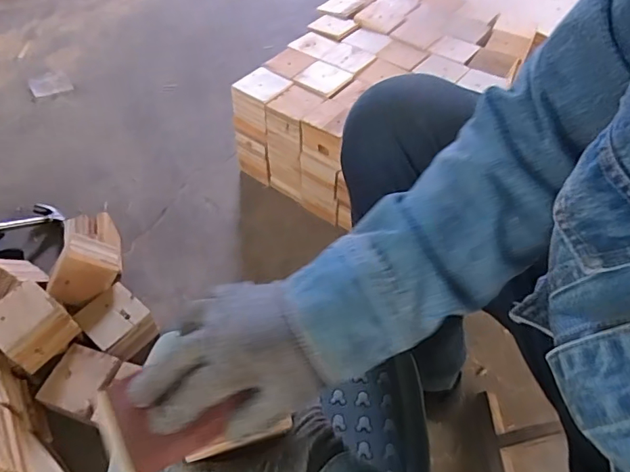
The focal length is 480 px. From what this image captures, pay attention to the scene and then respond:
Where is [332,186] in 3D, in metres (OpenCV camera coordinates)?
(0.034, -0.098, 0.937)

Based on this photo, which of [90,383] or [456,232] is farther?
[90,383]

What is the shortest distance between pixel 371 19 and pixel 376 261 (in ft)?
2.966

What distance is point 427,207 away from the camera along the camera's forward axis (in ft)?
1.200

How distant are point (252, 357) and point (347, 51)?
2.710 feet

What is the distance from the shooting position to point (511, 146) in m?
0.352

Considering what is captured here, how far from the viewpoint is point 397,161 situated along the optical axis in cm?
50.3

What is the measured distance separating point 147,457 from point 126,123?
1.055m

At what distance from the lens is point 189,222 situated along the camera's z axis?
1.027m

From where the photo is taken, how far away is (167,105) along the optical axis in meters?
1.288

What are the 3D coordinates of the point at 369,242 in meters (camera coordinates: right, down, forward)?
(0.042, 0.004, 0.369)

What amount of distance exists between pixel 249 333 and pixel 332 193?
2.053 feet

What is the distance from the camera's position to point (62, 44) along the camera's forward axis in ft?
4.813

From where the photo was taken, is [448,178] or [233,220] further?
[233,220]

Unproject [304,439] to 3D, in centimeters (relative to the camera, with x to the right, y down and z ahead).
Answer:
(-0.8, 16.7, 40.9)

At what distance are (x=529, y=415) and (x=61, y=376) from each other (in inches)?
28.81

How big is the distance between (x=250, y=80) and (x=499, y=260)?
0.713 metres

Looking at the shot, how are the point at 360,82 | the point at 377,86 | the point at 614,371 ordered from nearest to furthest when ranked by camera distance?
the point at 614,371 → the point at 377,86 → the point at 360,82

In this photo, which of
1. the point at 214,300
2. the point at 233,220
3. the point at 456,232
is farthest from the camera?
the point at 233,220

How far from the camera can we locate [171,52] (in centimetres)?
145.5

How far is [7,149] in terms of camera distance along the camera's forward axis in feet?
3.855

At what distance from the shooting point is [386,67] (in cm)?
97.6

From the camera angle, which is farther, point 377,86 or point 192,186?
point 192,186
